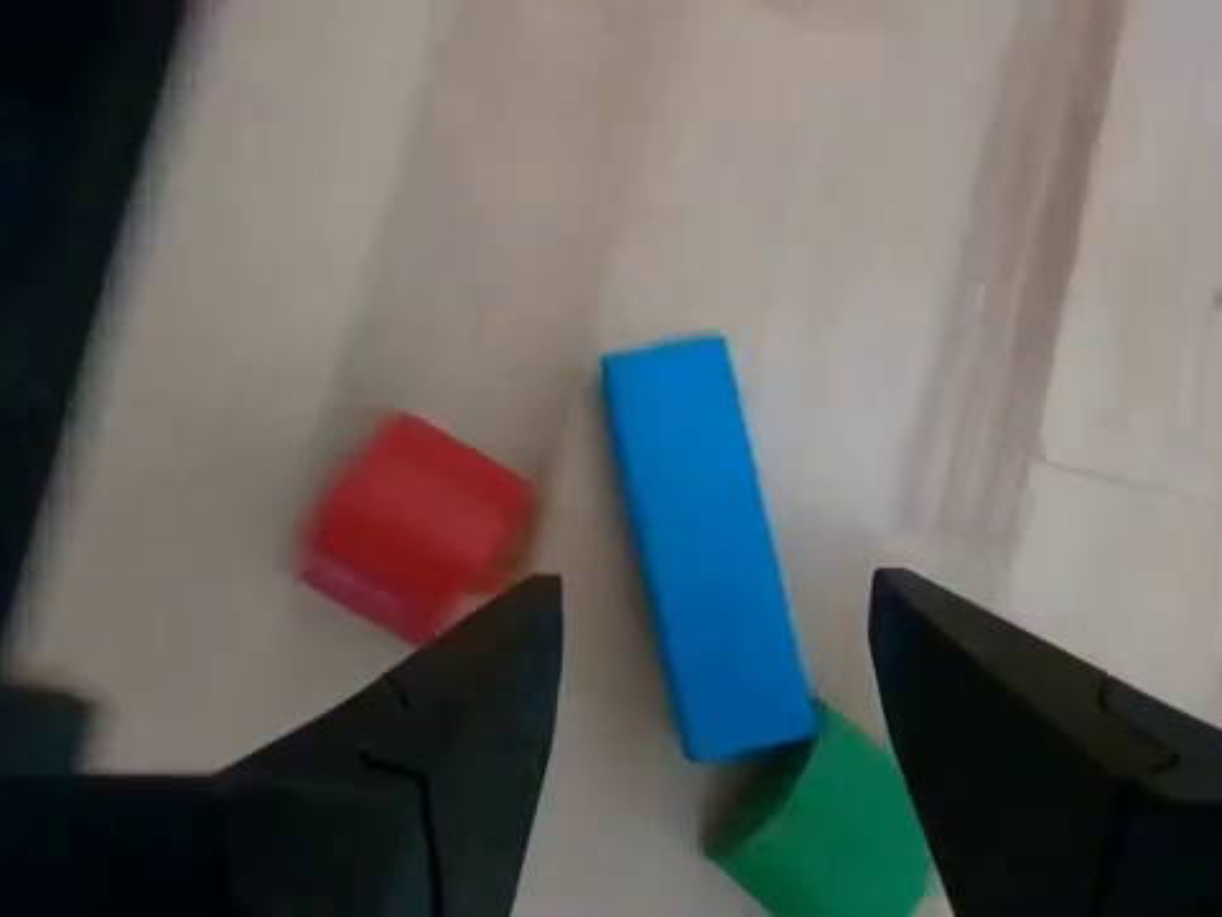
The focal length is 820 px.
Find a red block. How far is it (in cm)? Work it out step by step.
Pixel: (421, 518)
Edge pixels: (367, 618), (466, 446)
Apparent size = sqrt((466 - 367)**2 + (618 - 446)**2) = 198 px
True size ~ 3.5 cm
Depth = focal length * true size / apparent size = 820 * 3.5 / 198 = 14.5 cm
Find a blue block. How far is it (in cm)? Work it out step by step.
Pixel: (737, 686)
Edge pixels: (655, 348), (753, 749)
Apparent size = sqrt((753 - 655)**2 + (749 - 348)**2) = 413 px
True size ~ 7.2 cm
Depth = focal length * true size / apparent size = 820 * 7.2 / 413 = 14.3 cm
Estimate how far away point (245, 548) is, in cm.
15.5
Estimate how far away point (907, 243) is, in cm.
16.5
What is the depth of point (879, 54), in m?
0.168
